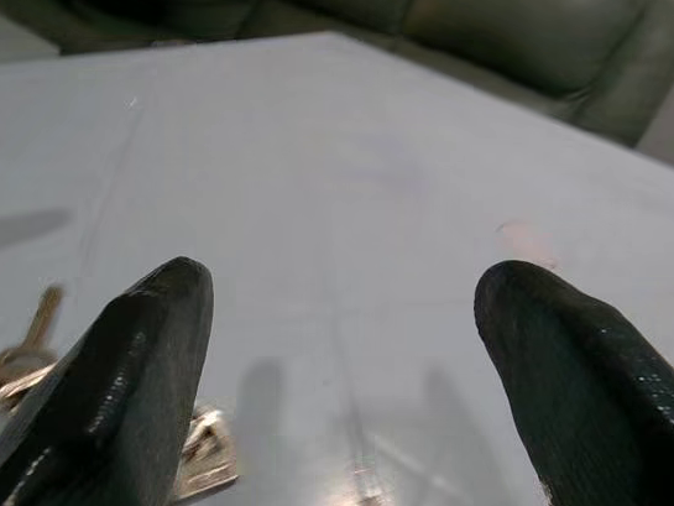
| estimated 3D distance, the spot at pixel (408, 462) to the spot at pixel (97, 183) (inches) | 8 |
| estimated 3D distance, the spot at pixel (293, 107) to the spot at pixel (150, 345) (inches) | 16 |
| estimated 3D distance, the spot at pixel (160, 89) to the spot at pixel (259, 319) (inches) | 10 |
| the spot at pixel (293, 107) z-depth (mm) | 436 |
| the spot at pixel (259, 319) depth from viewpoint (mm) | 210 |
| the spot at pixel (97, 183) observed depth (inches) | 10 |
